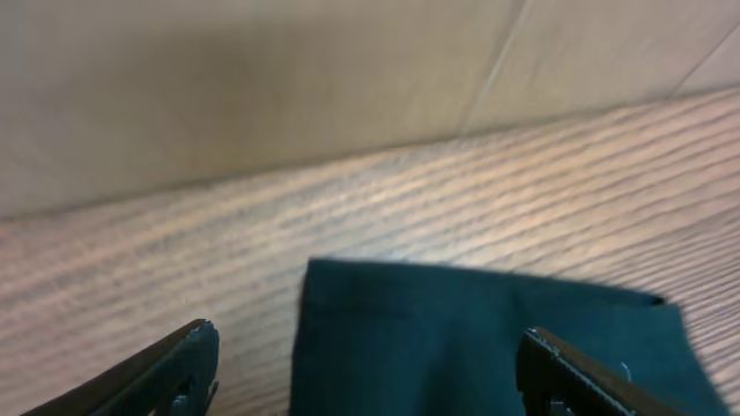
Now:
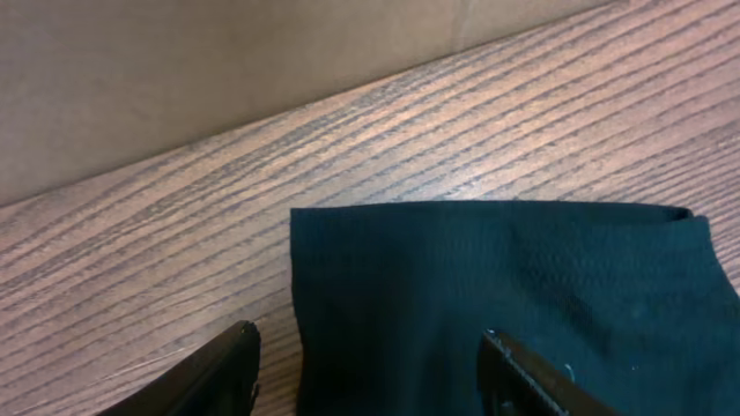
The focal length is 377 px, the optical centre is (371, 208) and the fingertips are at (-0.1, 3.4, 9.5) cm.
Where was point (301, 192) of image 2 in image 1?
[311, 243]
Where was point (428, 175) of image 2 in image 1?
[433, 240]
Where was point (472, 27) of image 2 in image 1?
[478, 117]
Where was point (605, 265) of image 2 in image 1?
[595, 338]
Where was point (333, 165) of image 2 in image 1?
[344, 222]
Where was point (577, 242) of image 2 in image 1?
[571, 315]
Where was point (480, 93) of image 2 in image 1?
[481, 173]
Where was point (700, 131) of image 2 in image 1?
[668, 228]
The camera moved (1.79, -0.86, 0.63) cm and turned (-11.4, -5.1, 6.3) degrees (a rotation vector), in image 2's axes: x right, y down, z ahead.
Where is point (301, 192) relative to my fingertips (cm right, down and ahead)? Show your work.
Match in image 1: (311, 243)
Lens distortion: small
Without the rotation = (311, 243) rotated by (11.4, 5.1, -6.3) degrees = (345, 172)
Disparity in x = 345 − 301 = 44 px
Pixels from centre = 345 − 371 = -26 px
Depth = (focal length × move right − pixels from centre × move ahead) ÷ disparity = (377 × 1.79 − (-26) × 0.63) ÷ 44 = (674.83 − (-16.38)) ÷ 44 = 691.21 ÷ 44 = 15.7 cm
Right of the camera = (x − centre x) × depth ÷ focal length = (301 − 371) × 15.7 ÷ 377 = -2.9 cm
Down from the camera = (y − centre y) × depth ÷ focal length = (192 − 208) × 15.7 ÷ 377 = -0.7 cm
Offset = (right, down, depth) − fingertips = (-2.9, -0.7, 15.7) − (-0.1, 3.4, 9.5) = (-2.8, -4.1, 6.2) cm
Between the fingers? no
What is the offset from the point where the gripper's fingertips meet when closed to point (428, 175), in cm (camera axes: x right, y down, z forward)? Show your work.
Match in image 1: (433, 240)
Lens distortion: small
Without the rotation = (433, 240) rotated by (11.4, 5.1, -6.3) degrees = (468, 156)
Disparity in x = 468 − 428 = 40 px
Pixels from centre = 468 − 371 = 97 px
Depth = (focal length × move right − pixels from centre × move ahead) ÷ disparity = (377 × 1.79 − 97 × 0.63) ÷ 40 = (674.83 − 61.11) ÷ 40 = 613.72 ÷ 40 = 15.3 cm
Right of the camera = (x − centre x) × depth ÷ focal length = (428 − 371) × 15.3 ÷ 377 = 2.3 cm
Down from the camera = (y − centre y) × depth ÷ focal length = (175 − 208) × 15.3 ÷ 377 = -1.3 cm
Offset = (right, down, depth) − fingertips = (2.3, -1.3, 15.3) − (-0.1, 3.4, 9.5) = (2.4, -4.7, 5.8) cm
Between the fingers? no
